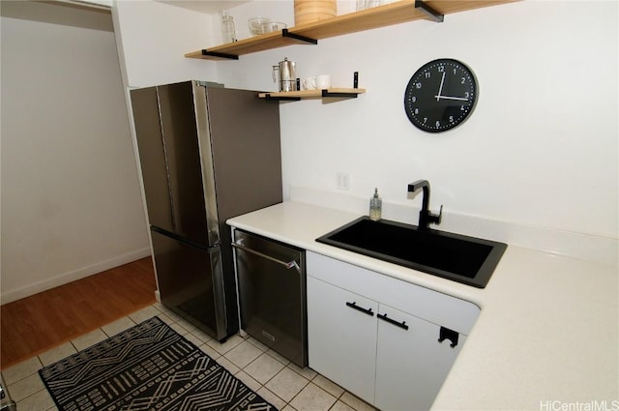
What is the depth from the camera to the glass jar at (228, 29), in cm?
236.9
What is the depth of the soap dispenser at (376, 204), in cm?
189.5
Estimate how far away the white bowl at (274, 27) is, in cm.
202.7
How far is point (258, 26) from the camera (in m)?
2.035
